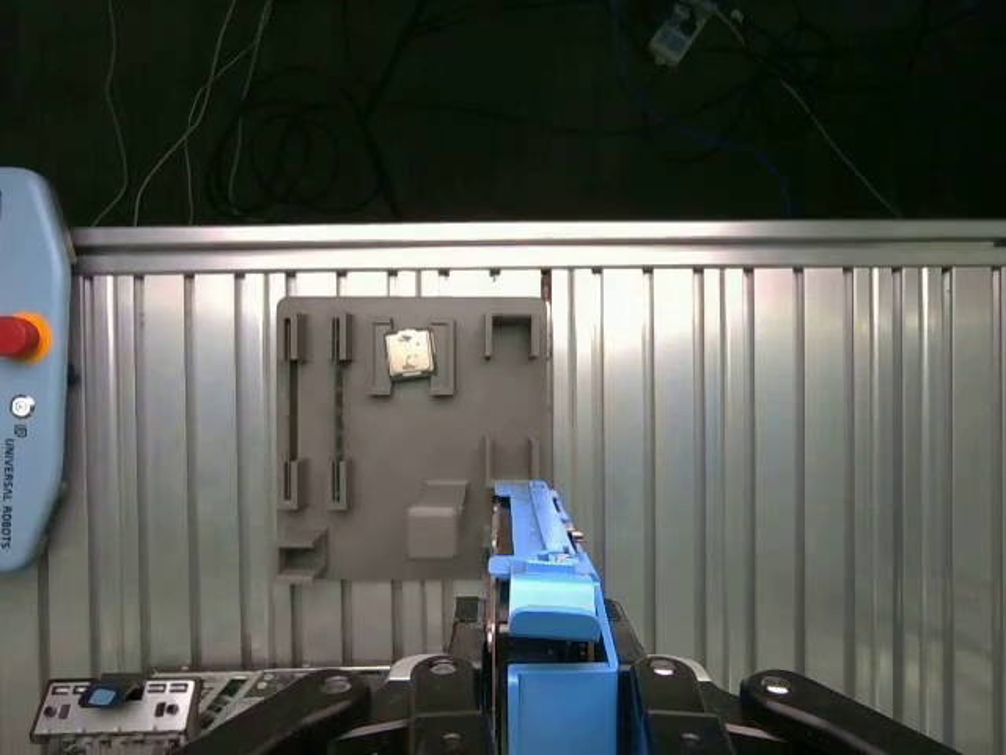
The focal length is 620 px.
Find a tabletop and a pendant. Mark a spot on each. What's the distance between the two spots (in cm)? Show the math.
Tabletop: pixel (786, 472), depth: about 49.2 cm
Pendant: pixel (24, 394), depth: about 44.7 cm
Difference across the image: about 57.8 cm
Depth difference = 49.2 - 44.7 = 4.5 cm
Straight-line distance = sqrt(difference across the image^2 + depth difference^2) = sqrt(57.8^2 + 4.5^2) = 58.0 cm
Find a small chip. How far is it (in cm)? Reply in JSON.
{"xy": [414, 354], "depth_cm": 46.6}
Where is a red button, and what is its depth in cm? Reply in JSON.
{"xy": [18, 334], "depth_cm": 42.9}
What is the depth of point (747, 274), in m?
0.492
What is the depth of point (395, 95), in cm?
131.9
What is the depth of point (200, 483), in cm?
48.6
